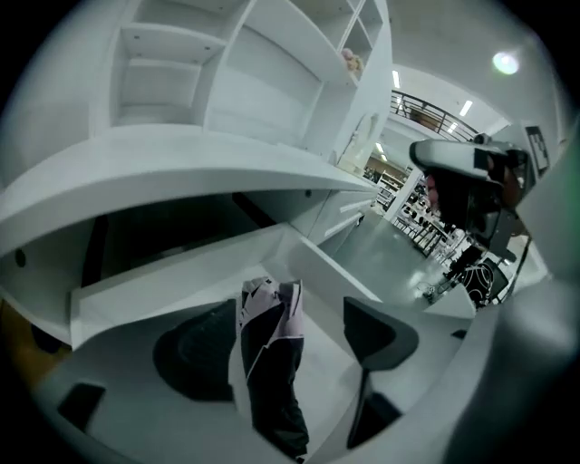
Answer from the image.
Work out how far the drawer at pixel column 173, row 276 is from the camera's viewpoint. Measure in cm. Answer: ~14.2 cm
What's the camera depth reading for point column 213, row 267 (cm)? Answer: ~18.9 cm
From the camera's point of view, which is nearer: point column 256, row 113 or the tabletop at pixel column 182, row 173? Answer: The tabletop at pixel column 182, row 173
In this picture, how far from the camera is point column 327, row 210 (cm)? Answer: ~25.3 cm
